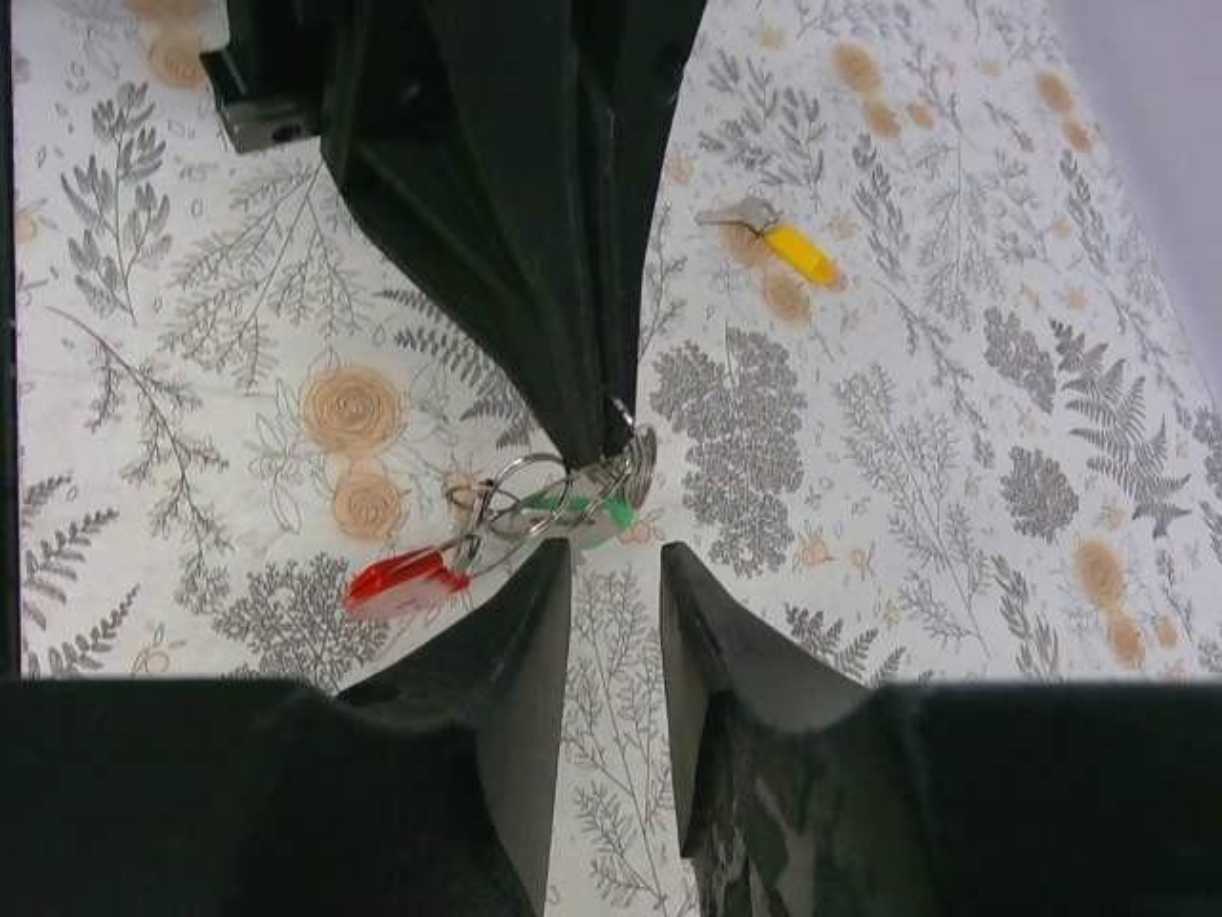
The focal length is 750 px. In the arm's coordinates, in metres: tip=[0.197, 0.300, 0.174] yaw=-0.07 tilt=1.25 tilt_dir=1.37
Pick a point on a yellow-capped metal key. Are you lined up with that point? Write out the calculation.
Yellow-capped metal key: at (799, 253)
Where the gripper would land, going straight down: (471, 651)
Error right in the image ≈ 0.167 m
Error up in the image ≈ 0.222 m
Image right, in the arm's axes = (cos(yaw), sin(yaw)) = (cos(-0.07), sin(-0.07)) = (0.998, -0.070)
Image up, in the arm's axes = (-sin(yaw), cos(yaw)) = (0.070, 0.998)
Move = error right × image right + error up × image up = 0.167 × (0.998, -0.070) + 0.222 × (0.070, 0.998) = (0.182, 0.210) m
New position = tip + move = (0.197, 0.300) + (0.182, 0.210) = (0.379, 0.510) m
Length of the move = √(0.182² + 0.210²) = 0.278 m
Lined up (within 0.02 m)? 0.278 ≥ 0.02, so no
